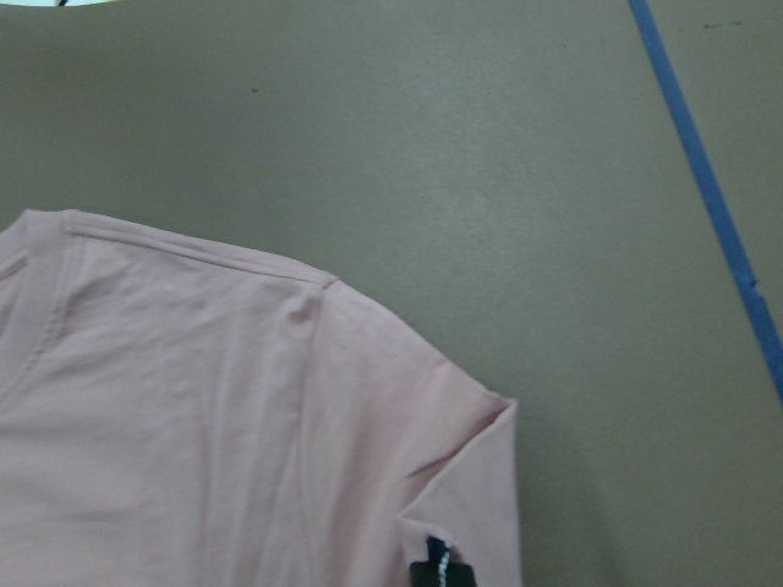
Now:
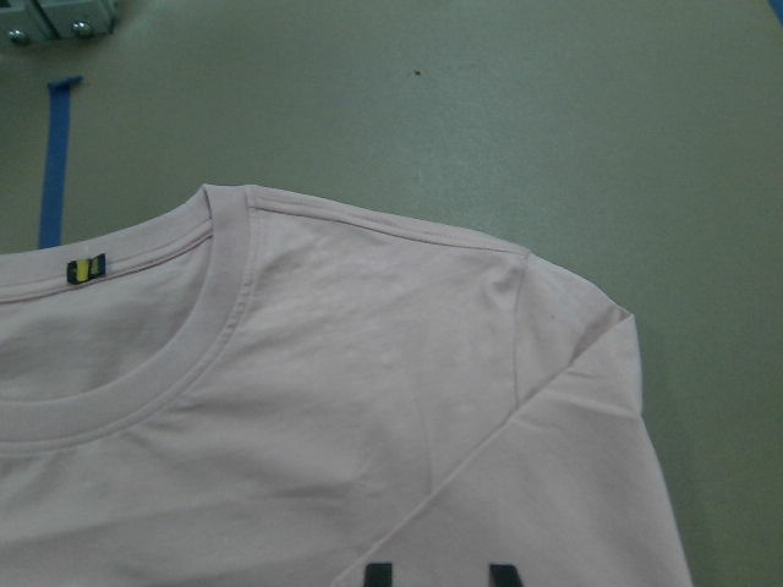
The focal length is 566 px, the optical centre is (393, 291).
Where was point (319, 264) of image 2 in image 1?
[129, 291]
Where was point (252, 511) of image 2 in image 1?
[38, 533]
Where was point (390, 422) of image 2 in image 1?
[176, 450]
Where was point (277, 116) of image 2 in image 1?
[106, 136]
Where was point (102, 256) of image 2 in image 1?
out of view
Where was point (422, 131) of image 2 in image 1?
[248, 152]
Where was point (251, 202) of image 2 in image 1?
[68, 228]
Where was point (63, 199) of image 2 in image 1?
out of view
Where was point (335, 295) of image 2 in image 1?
[140, 323]
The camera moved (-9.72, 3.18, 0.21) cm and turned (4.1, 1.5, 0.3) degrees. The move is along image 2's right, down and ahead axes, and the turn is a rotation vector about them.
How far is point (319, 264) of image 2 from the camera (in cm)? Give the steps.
In image 1: (129, 291)
Lens distortion: small
With the camera's turn undone = (129, 291) rotated by (-4.1, -1.5, -0.3) degrees = (110, 333)
Parallax in x = 110 - 319 = -209 px
Pixels from centre = 110 - 393 = -283 px
Depth = (focal length × move right - pixels from centre × move ahead) / parallax = (566 × (-9.72) - (-283) × 0.21) / (-209) = (-5501.52 - (-59.43)) / (-209) = -5442.09 / (-209) = 26.0 cm
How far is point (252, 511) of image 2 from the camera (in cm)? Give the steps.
In image 1: (38, 533)
Lens distortion: small
With the camera's turn undone = (38, 533) rotated by (-4.1, -1.5, -0.3) degrees = (6, 589)
Parallax in x = 6 - 252 = -246 px
Pixels from centre = 6 - 393 = -387 px
Depth = (focal length × move right - pixels from centre × move ahead) / parallax = (566 × (-9.72) - (-387) × 0.21) / (-246) = (-5501.52 - (-81.27)) / (-246) = -5420.25 / (-246) = 22.0 cm
